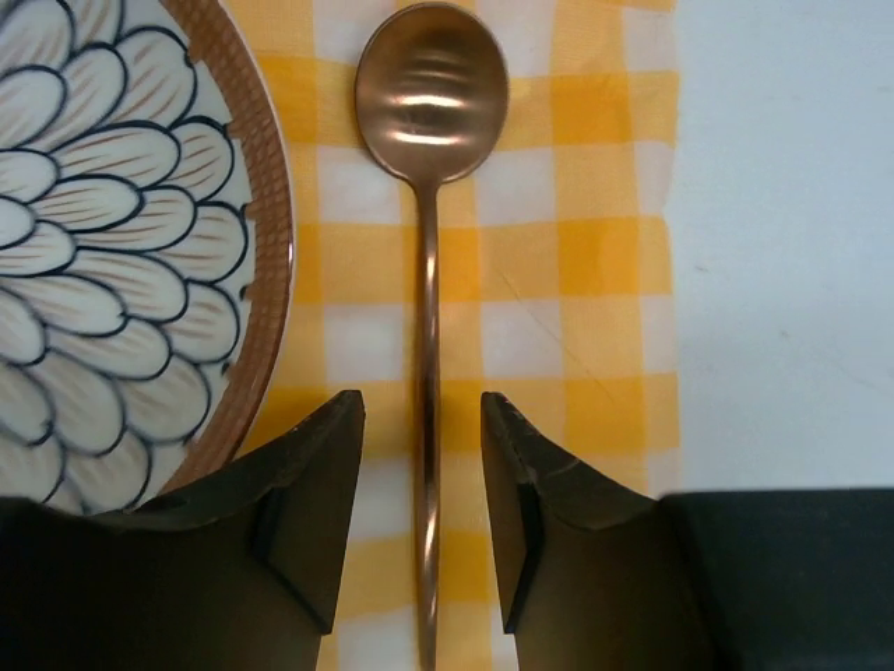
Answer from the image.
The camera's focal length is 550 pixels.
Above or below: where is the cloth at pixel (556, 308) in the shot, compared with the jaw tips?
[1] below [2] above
[2]
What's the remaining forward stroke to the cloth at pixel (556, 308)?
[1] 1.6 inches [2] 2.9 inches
[1]
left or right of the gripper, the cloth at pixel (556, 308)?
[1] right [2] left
[1]
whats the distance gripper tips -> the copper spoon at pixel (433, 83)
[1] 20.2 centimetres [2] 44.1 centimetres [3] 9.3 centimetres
[3]
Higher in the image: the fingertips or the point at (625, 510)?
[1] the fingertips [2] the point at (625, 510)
[1]
